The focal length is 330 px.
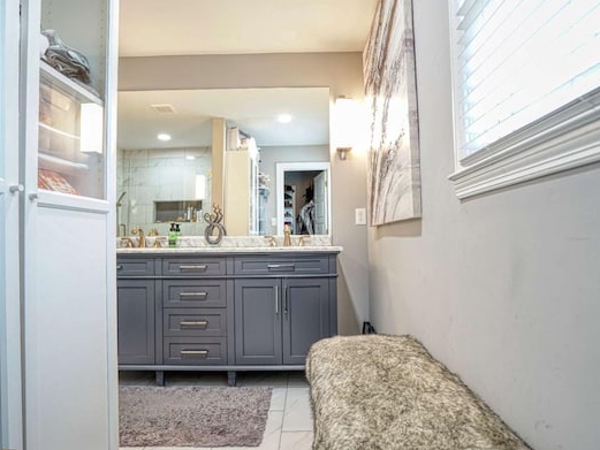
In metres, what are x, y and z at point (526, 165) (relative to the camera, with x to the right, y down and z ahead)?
(0.46, -0.12, 0.65)

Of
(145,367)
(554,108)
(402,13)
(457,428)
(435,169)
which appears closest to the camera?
(554,108)

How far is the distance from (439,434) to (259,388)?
1.69m

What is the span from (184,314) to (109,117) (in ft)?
4.52

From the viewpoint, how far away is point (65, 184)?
1.18 m

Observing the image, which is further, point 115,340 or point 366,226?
point 366,226

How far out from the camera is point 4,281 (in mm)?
850

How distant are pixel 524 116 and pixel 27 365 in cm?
137

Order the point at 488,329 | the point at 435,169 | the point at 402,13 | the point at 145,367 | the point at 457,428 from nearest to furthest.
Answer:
1. the point at 457,428
2. the point at 488,329
3. the point at 435,169
4. the point at 402,13
5. the point at 145,367

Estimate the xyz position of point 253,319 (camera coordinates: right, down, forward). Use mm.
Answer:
(-304, 635, 2195)

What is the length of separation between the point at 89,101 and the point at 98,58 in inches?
7.7

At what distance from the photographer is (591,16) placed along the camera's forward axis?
0.51 m

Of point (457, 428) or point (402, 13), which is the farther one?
point (402, 13)

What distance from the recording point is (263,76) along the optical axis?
2.62 meters

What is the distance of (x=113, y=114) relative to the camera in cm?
131

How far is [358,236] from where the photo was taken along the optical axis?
2583 millimetres

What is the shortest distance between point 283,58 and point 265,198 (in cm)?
112

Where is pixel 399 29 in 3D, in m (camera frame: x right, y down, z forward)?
(0.45, -0.88, 1.46)

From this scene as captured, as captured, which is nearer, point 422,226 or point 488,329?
point 488,329

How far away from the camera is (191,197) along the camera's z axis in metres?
2.76

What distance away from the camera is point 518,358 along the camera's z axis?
2.34 ft

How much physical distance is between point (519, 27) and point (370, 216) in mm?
1653

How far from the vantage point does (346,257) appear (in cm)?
258
